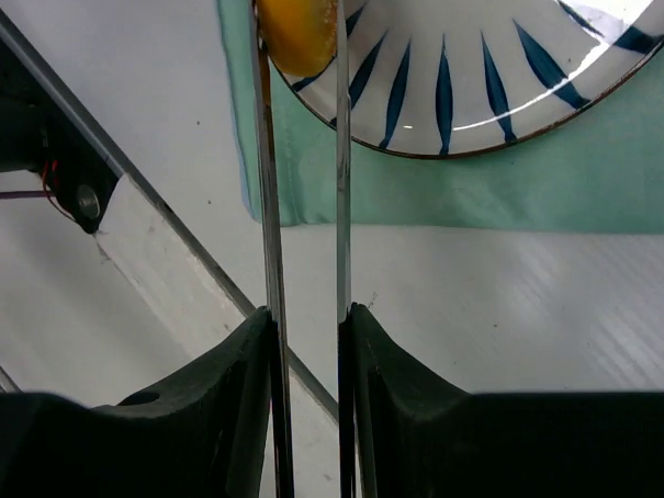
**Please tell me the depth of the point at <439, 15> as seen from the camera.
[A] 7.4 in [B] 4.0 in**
A

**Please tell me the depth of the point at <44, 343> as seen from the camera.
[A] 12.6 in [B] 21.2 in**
B

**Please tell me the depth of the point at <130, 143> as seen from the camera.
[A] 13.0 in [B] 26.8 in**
A

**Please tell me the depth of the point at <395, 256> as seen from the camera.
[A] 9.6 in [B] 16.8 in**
A

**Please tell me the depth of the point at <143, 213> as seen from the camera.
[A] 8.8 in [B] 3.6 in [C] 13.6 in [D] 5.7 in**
C

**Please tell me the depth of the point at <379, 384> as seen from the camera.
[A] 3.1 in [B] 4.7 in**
A

